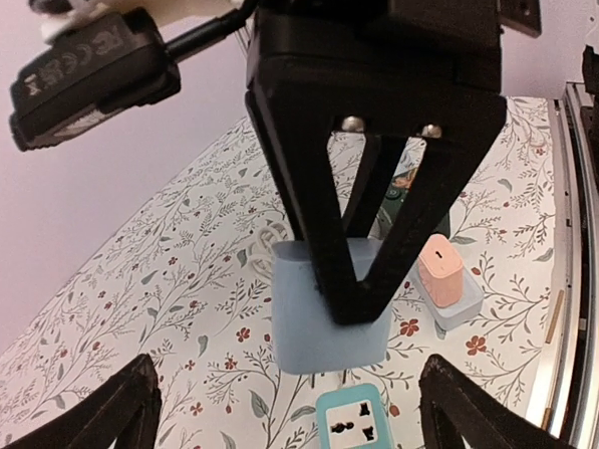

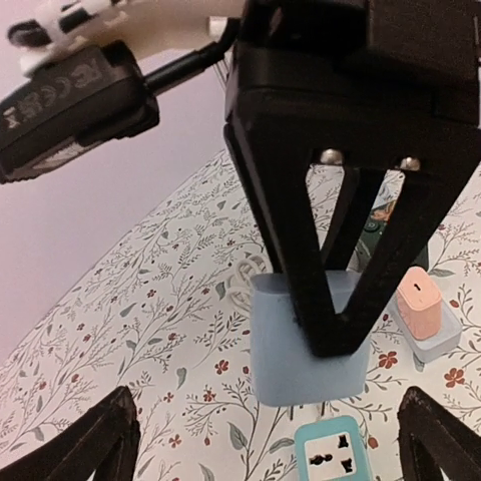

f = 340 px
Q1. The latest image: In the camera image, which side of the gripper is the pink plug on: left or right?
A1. Right

